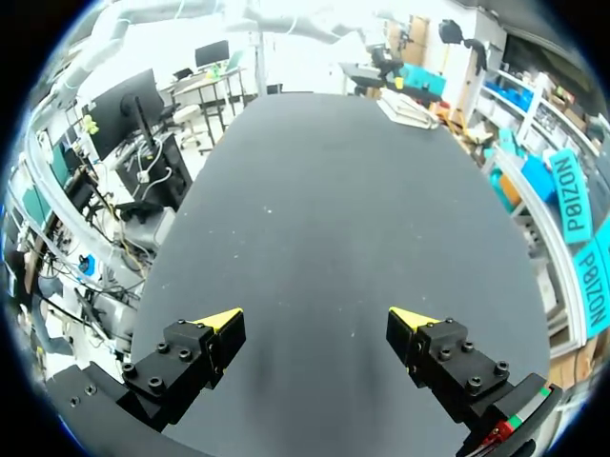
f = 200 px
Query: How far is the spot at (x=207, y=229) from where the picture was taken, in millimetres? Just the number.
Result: 258
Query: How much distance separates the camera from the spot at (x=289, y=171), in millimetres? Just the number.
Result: 332
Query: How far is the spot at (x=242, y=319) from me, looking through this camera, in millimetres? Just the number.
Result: 107
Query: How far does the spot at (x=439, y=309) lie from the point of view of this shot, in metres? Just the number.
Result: 0.204
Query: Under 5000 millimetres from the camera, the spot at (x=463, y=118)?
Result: Yes
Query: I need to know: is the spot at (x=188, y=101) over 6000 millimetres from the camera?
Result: No
